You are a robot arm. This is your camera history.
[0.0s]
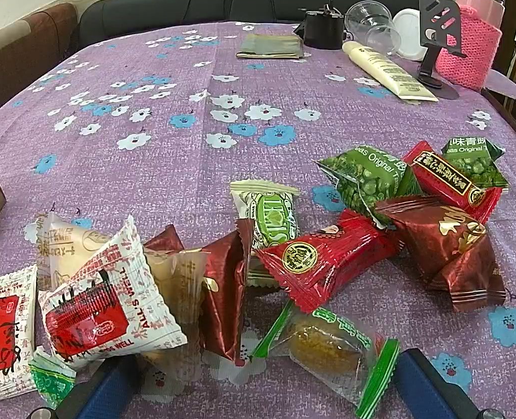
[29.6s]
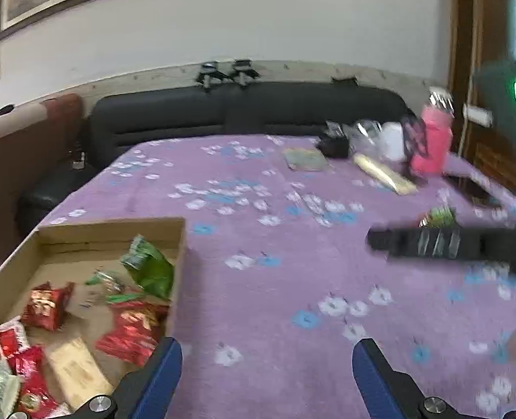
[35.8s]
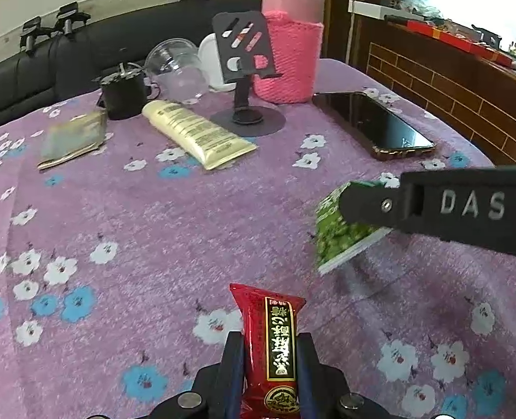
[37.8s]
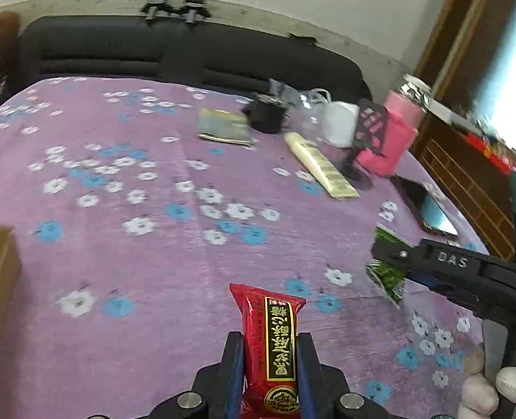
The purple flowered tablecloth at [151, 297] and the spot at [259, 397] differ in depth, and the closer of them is the spot at [259, 397].
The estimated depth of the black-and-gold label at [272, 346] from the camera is 0.101 m.
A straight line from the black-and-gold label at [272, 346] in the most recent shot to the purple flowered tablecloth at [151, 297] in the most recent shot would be 0.137 m long.
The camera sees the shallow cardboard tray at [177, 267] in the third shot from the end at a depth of 0.253 m.
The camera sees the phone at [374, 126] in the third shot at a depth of 0.299 m.
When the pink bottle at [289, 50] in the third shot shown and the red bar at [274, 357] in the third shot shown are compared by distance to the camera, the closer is the red bar.
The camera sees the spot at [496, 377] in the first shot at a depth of 0.089 m.
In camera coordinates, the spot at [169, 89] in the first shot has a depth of 0.284 m.
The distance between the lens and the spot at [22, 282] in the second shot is 0.267 m.
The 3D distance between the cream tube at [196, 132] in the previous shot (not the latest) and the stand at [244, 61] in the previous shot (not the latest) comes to 0.091 m.
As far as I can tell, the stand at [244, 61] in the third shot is 0.287 m from the camera.
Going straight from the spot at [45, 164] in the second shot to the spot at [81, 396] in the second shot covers 1.560 m.
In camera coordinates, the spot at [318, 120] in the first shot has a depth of 0.229 m.
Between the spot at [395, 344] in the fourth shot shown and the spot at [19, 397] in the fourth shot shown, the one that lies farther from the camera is the spot at [395, 344] in the fourth shot shown.
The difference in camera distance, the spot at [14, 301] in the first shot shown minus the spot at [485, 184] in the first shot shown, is -0.043 m.
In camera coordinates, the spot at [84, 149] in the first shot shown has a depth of 0.217 m.
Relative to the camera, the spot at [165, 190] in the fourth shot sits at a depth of 0.310 m.
